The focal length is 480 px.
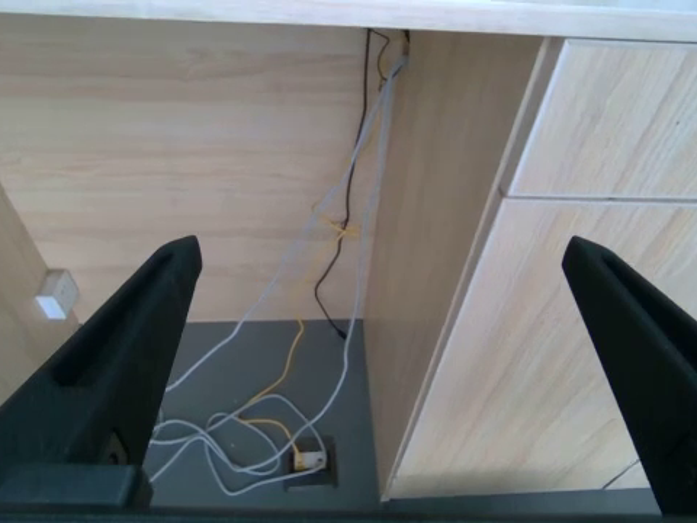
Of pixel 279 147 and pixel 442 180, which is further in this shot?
pixel 279 147

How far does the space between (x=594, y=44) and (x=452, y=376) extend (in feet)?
1.325

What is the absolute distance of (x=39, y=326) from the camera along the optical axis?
104.0 cm

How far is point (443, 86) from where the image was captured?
1.812 feet

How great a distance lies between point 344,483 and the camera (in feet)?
3.360

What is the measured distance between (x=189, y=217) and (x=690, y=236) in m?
0.862

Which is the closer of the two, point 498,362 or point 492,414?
point 498,362

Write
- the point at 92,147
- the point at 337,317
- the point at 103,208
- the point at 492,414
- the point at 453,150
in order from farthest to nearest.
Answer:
the point at 337,317, the point at 103,208, the point at 92,147, the point at 492,414, the point at 453,150

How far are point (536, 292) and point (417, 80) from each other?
1.143 ft

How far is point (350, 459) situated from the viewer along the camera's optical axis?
1052 millimetres

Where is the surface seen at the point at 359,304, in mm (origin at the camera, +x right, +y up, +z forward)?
(30, -110, 1234)

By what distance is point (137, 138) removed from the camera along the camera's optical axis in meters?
0.888

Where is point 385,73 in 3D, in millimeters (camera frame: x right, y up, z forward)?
(61, 302, 798)

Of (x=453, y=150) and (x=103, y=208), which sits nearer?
(x=453, y=150)

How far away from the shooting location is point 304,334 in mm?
1232

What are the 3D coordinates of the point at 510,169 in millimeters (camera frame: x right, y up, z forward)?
(126, 71, 383)

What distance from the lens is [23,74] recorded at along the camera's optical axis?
2.627 ft

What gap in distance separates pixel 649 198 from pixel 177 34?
0.698 meters

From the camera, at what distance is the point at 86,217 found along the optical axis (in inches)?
39.66

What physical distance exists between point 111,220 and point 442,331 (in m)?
0.767

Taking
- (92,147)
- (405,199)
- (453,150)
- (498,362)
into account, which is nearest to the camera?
(453,150)

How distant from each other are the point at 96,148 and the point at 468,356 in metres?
0.751

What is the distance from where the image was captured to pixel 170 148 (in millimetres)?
905
